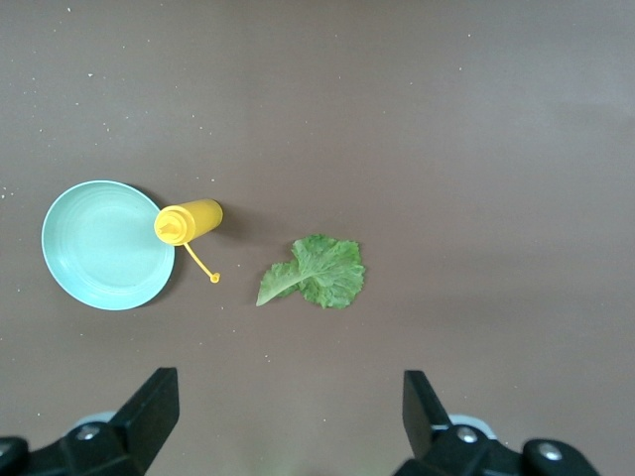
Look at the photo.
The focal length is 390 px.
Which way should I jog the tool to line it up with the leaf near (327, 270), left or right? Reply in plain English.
To center on the leaf near (327, 270), the arm must translate right.
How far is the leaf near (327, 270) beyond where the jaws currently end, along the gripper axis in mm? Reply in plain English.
The approach depth from the fingertips to the leaf near (327, 270) is about 418mm.
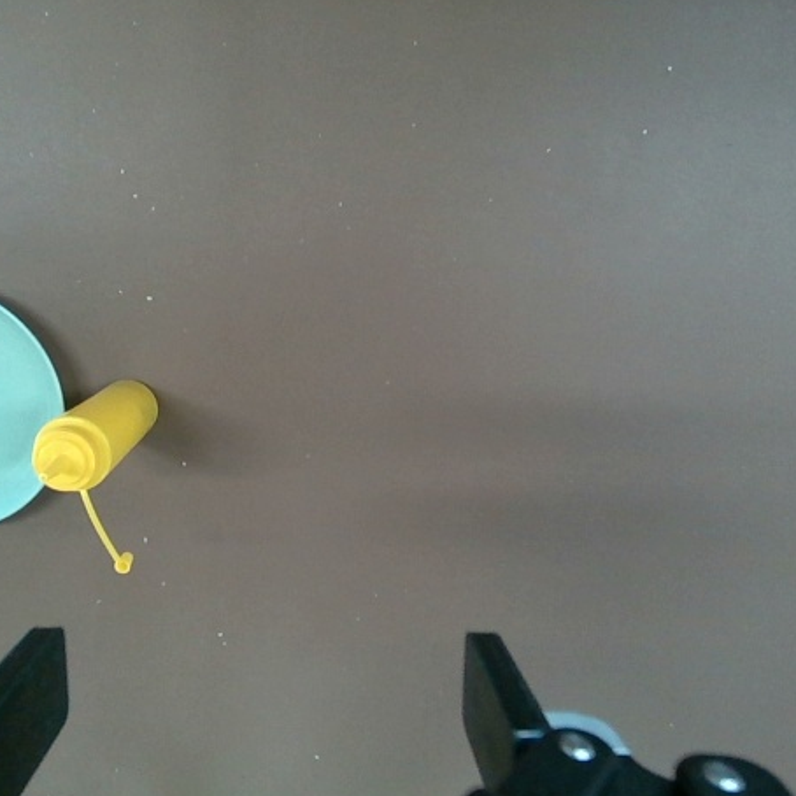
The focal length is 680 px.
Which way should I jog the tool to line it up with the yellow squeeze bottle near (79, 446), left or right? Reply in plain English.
To center on the yellow squeeze bottle near (79, 446), the arm must translate left.
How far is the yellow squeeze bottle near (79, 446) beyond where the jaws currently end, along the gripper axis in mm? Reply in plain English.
The approach depth from the fingertips to the yellow squeeze bottle near (79, 446) is about 240mm.
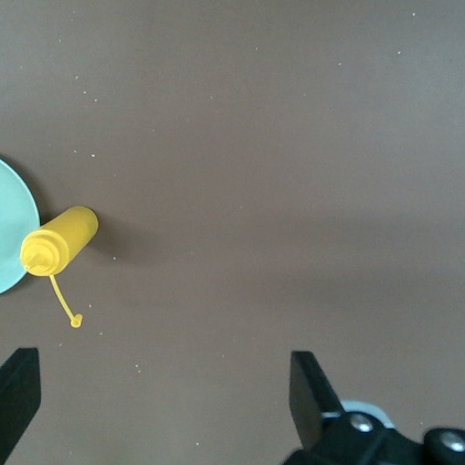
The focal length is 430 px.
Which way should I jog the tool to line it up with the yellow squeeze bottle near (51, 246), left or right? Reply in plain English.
To center on the yellow squeeze bottle near (51, 246), the arm must translate left.
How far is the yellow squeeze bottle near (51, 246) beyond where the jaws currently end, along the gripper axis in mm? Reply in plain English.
The approach depth from the fingertips to the yellow squeeze bottle near (51, 246) is about 245mm.
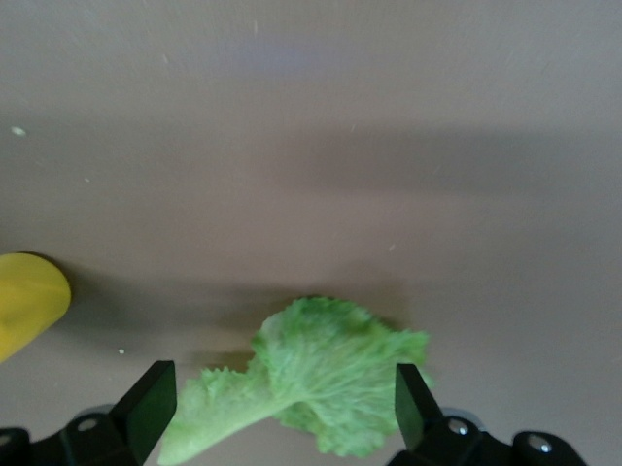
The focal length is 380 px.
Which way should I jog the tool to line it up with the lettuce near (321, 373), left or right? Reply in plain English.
To center on the lettuce near (321, 373), the arm must translate right.
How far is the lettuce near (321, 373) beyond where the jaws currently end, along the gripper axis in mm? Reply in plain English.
The approach depth from the fingertips to the lettuce near (321, 373) is about 52mm.
